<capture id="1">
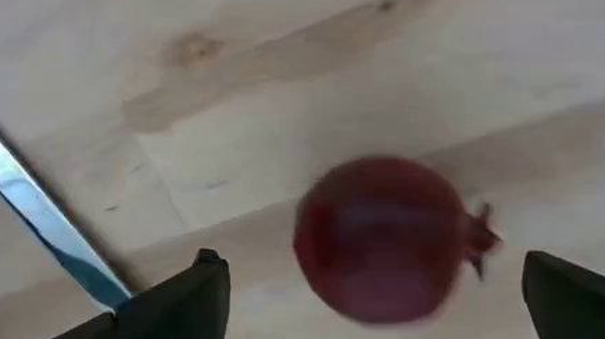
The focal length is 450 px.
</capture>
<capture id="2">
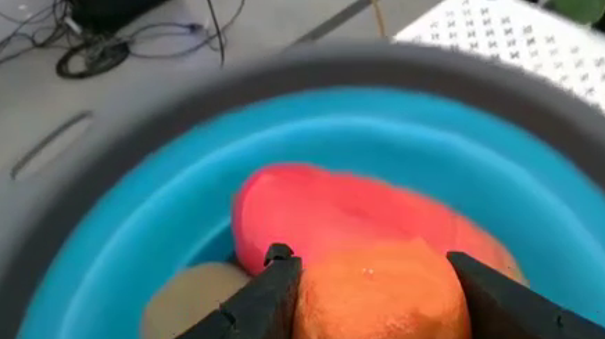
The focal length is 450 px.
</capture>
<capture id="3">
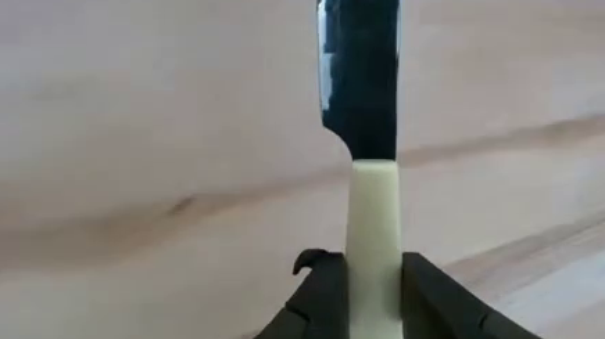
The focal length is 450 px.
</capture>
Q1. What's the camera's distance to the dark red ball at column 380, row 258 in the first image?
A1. 11.4 centimetres.

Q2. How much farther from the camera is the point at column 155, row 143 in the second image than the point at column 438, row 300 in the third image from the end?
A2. 4.7 centimetres.

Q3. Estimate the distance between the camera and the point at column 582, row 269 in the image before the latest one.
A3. 13.1 centimetres.

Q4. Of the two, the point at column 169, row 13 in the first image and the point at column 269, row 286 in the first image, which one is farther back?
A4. The point at column 269, row 286 in the first image.

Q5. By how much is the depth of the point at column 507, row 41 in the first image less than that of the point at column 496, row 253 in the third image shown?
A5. 6.8 centimetres.

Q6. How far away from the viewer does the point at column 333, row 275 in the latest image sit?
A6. 8.8 centimetres.

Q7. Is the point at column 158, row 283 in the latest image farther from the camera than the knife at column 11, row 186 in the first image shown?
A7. No.

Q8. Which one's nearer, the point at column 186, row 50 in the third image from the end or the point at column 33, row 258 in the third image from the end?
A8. The point at column 186, row 50 in the third image from the end.

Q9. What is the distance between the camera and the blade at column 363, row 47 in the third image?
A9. 8.4 centimetres.

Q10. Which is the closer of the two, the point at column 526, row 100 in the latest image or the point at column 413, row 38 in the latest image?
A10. The point at column 413, row 38 in the latest image.

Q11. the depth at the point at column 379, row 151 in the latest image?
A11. 8.9 centimetres.

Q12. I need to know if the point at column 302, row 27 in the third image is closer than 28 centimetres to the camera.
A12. Yes.

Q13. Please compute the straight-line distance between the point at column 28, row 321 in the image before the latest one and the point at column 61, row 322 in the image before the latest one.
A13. 1.0 centimetres.

